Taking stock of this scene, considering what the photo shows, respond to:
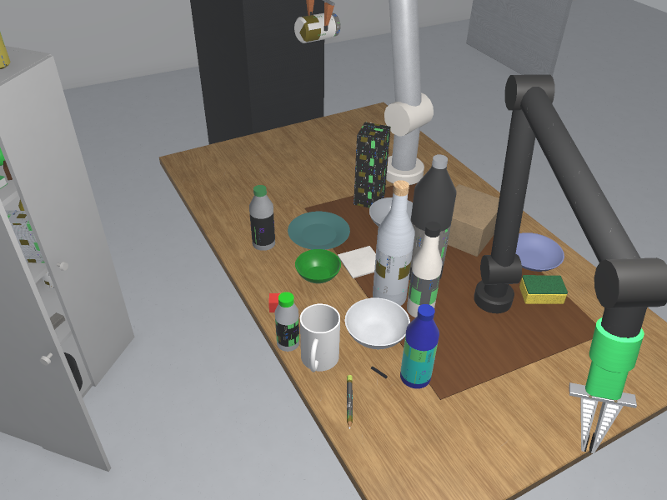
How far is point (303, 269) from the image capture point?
142.4 centimetres

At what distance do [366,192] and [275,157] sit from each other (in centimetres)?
35.8

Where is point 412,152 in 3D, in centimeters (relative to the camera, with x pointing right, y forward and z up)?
(21.5, 166.7, 26.7)

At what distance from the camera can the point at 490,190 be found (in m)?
1.701

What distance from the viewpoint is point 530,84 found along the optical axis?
1.086 meters

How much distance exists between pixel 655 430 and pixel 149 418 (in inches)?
68.39

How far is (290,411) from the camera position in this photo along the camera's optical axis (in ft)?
6.985

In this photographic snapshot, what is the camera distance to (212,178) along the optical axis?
172.2 cm

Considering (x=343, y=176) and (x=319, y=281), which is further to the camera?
(x=343, y=176)

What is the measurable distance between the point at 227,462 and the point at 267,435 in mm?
158

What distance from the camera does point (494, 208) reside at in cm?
148.8

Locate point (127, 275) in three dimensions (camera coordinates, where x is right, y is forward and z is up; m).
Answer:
(-0.893, 2.642, -0.110)

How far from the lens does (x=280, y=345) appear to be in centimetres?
124.3

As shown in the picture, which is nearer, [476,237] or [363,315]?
[363,315]

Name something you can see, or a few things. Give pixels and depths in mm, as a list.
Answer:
- bowl [539, 252]: 1489 mm
- bottle [425, 271]: 1232 mm

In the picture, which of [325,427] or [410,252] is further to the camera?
[410,252]

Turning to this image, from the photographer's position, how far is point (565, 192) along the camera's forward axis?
924 mm

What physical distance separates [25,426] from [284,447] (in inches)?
32.66
